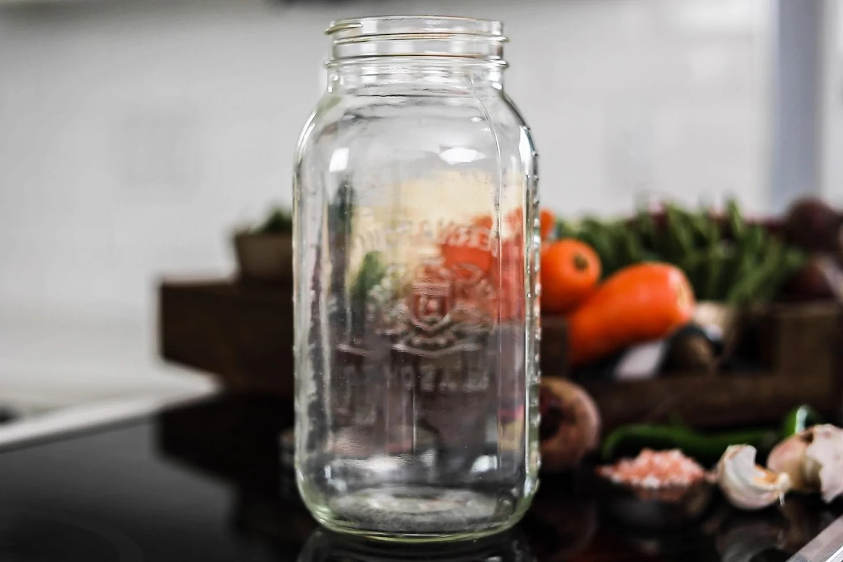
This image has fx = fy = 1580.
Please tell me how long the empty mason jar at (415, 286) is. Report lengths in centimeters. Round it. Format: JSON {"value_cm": 23}
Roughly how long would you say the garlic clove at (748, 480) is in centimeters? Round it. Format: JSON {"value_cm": 4}
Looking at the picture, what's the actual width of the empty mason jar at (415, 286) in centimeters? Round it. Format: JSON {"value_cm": 11}
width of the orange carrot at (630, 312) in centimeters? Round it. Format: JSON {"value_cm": 4}
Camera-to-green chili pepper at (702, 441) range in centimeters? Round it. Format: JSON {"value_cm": 83}
